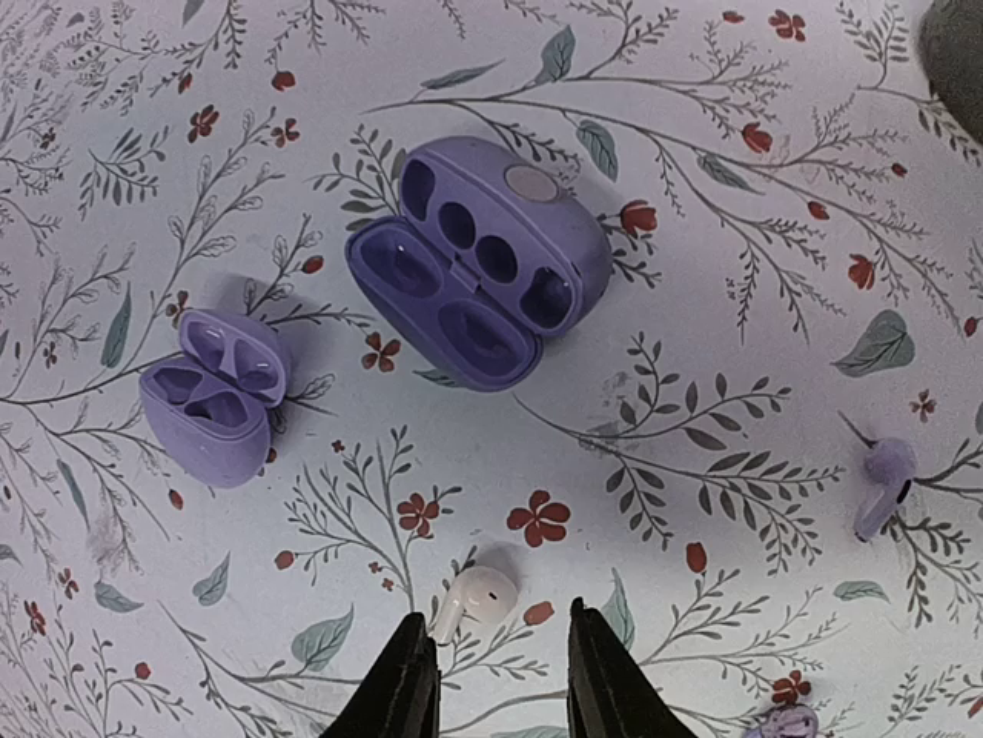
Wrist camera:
(1) Does the lid located at (x=240, y=349) come before or after the image centre in a left-to-right scan?
Solution: Before
(2) In a mirror-image copy of this photo, is the white earbud located at (x=483, y=592) to the right or left of the lid located at (x=240, y=349)?
Solution: Left
(3) If the items were numbered upward starting from the bottom of the picture, which of the white earbud located at (x=483, y=592) or the lid located at (x=240, y=349) gets the smaller number?
Solution: The white earbud
